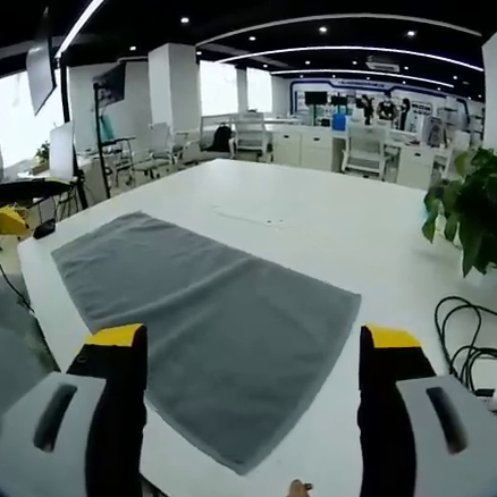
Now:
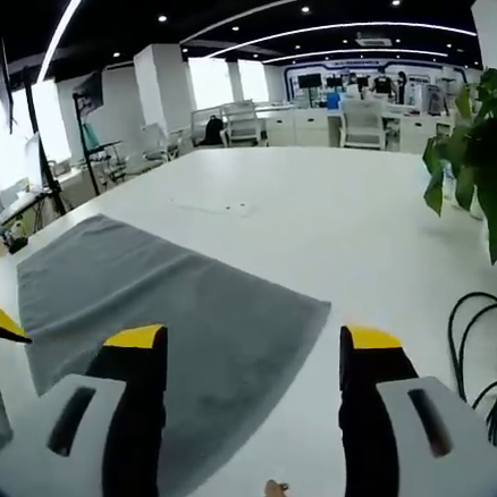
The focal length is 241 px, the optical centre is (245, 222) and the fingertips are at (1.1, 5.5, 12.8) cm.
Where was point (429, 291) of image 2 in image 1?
[419, 292]
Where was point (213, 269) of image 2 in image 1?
[274, 270]
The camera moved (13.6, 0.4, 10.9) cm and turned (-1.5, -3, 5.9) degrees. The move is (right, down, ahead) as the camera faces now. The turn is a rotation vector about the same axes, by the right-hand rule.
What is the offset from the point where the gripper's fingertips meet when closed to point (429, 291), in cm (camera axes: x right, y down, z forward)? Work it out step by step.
In image 1: (419, 292)
Lens distortion: too large to triangulate
Depth by eye ≈ 23.0 cm
Right of the camera ≈ 23.3 cm
Down from the camera ≈ 8.7 cm
Offset = (right, down, depth) − fingertips = (23.3, 8.7, 23.0) − (1.1, 5.5, 12.8) = (22.2, 3.2, 10.2) cm
Is that point where the fingertips would close? no
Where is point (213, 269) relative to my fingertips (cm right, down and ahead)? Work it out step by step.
In image 1: (274, 270)
Lens distortion: small
Without the rotation = (274, 270) rotated by (1.5, 3, -5.9) degrees = (291, 260)
Parallax in x = 291 − 213 = 78 px
Pixels from centre = 291 − 245 = 46 px
Depth = (focal length × move right − pixels from centre × move ahead) / parallax = (241 × 13.6 − 46 × 10.9) / 78 = (3277.6 − 501.4) / 78 = 2776.2 / 78 = 35.6 cm
Right of the camera ≈ -4.7 cm
Down from the camera ≈ 7.1 cm
Offset = (right, down, depth) − fingertips = (-4.7, 7.1, 35.6) − (1.1, 5.5, 12.8) = (-5.8, 1.6, 22.8) cm
Is that point where the fingertips would close? no
